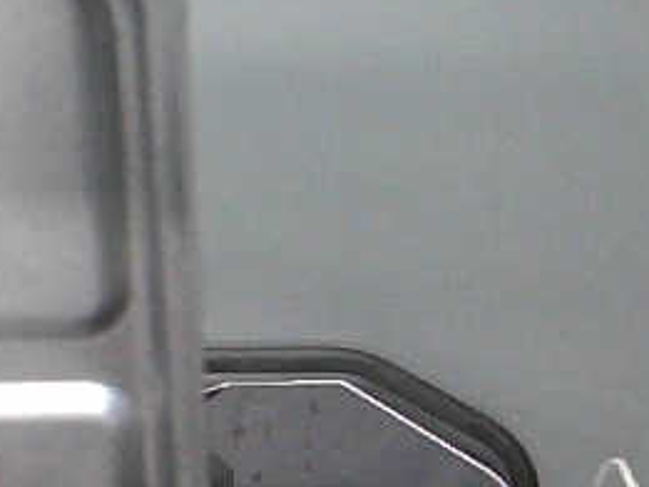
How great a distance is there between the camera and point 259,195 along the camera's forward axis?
34.68 inches

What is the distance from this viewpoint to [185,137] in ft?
0.40

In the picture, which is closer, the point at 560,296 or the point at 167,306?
the point at 167,306

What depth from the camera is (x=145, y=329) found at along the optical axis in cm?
12.6

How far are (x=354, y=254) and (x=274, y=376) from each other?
0.12 meters

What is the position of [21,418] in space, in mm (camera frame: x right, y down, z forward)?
(-31, 18, 124)

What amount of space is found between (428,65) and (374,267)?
0.17 m

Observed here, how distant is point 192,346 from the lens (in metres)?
0.13

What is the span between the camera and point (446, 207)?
2.952 feet

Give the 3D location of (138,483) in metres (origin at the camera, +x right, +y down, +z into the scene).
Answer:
(-0.018, 0.023, 0.115)

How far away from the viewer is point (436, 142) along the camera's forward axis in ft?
3.14

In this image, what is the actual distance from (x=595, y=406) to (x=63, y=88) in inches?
38.28

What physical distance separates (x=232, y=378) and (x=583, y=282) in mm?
286

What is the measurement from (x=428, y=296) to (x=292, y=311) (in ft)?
0.38

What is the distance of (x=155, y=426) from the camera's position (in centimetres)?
11.9

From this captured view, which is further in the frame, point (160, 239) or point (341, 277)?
point (341, 277)

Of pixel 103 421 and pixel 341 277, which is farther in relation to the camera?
pixel 341 277

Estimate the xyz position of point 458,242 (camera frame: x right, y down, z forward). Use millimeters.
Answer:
(101, -1, 953)

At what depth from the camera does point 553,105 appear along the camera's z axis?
0.96m

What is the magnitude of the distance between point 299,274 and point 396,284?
0.08 m

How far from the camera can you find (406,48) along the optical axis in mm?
941
